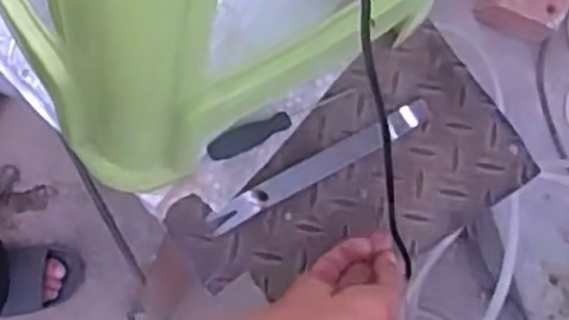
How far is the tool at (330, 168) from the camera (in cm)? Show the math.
Edge pixels: (207, 229), (426, 110)
Actual span across the line of sight: about 22.2 cm
Span in the image = sqrt((426 - 207)^2 + (229 - 110)^2) = 249 px
Focal length: about 780 px
Depth = focal length * actual span / span in the image = 780 * 22.2 / 249 = 69.5 cm
